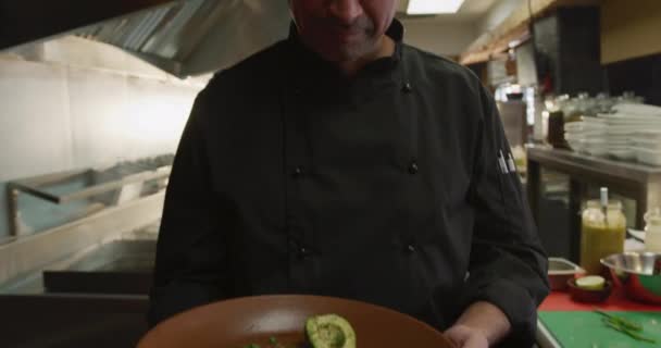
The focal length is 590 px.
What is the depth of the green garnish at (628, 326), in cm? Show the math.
Edge pixels: (593, 312), (655, 340)
Actual size ≈ 19.6 cm
Size in pixels = √((655 − 593)² + (340 − 312)²) = 68 px
Distance = focal length × actual size / size in pixels = 590 × 19.6 / 68 = 170.1 cm
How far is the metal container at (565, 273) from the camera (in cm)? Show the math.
Edge pixels: (547, 272), (584, 272)
Actual size ≈ 13.1 cm
Size in pixels = 584 − 547 = 37 px
Distance = focal length × actual size / size in pixels = 590 × 13.1 / 37 = 208.9 cm
